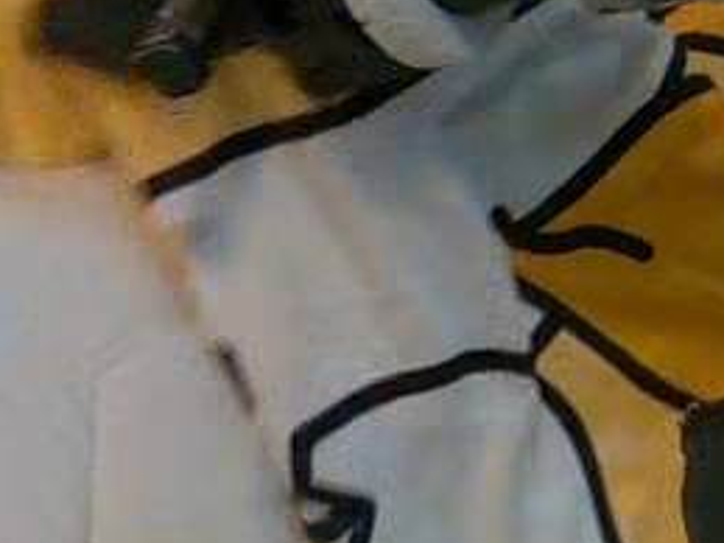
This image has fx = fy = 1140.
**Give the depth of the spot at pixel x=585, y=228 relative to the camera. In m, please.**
0.317 m.

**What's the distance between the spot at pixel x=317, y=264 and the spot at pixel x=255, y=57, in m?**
0.058 m.

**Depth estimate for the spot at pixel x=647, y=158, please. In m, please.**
0.318 m.

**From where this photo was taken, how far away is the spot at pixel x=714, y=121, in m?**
0.321 m.

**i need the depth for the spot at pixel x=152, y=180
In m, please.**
0.304 m.

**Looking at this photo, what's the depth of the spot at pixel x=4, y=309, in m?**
0.283 m.

